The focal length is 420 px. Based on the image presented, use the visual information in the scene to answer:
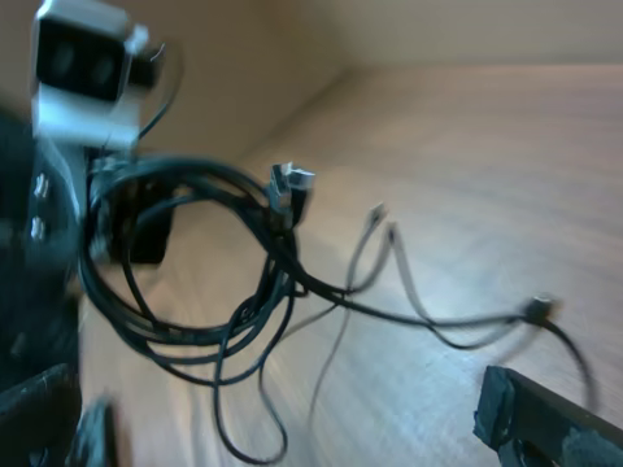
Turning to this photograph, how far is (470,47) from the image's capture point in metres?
0.672

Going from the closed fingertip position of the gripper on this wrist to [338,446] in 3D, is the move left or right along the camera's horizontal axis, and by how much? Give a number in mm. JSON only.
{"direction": "right", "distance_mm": 27}

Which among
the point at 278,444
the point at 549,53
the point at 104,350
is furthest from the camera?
the point at 104,350

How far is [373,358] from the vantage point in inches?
15.40

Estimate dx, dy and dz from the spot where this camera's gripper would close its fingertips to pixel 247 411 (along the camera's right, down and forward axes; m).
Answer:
(-0.060, 0.146, 0.328)

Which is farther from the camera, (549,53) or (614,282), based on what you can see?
(549,53)

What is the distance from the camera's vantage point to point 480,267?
1.313ft

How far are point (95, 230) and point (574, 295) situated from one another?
1.122 feet

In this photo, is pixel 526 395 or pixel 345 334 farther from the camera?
pixel 345 334

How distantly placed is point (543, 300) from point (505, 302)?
0.091 ft

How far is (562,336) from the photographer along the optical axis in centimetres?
32.0

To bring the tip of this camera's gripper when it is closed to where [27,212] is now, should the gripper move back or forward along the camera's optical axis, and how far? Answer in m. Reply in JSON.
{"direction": "forward", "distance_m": 0.112}

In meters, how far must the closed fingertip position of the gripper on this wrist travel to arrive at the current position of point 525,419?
0.049

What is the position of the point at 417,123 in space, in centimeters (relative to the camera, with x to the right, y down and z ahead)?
(15.7, -16.4, 63.6)

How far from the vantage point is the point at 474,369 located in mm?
336

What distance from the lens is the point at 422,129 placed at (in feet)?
2.029

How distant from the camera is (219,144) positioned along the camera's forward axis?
2.945 ft

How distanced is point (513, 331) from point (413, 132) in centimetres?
36.2

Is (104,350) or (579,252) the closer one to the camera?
(579,252)

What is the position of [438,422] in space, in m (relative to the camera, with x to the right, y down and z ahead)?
(0.095, 0.142, 0.322)

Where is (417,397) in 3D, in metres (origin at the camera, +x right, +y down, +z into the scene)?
(0.085, 0.132, 0.343)

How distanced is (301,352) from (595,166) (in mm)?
338

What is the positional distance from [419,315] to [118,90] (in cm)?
31.1

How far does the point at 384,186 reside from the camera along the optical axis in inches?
22.38

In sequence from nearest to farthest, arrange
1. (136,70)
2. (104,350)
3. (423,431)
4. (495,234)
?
1. (136,70)
2. (423,431)
3. (495,234)
4. (104,350)

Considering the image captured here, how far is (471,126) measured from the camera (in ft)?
1.840

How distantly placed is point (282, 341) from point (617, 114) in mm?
422
